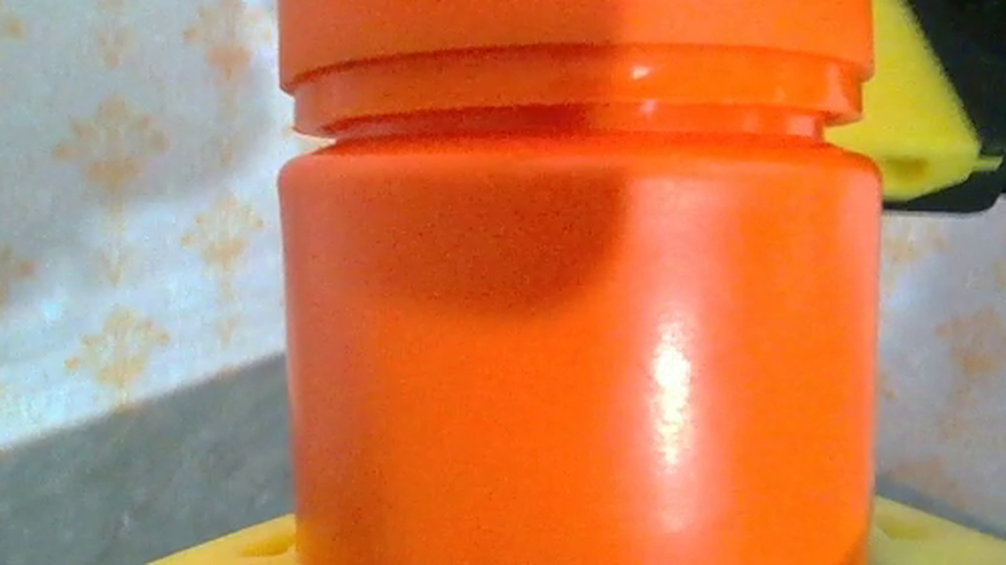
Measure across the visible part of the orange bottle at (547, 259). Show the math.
Physical size ~ 4.4 cm
Endpoints: (286, 259), (876, 259)
Size in the image = 876 - 286 = 590 px
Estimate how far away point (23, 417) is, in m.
0.431
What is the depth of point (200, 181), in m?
0.483
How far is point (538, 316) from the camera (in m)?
0.050
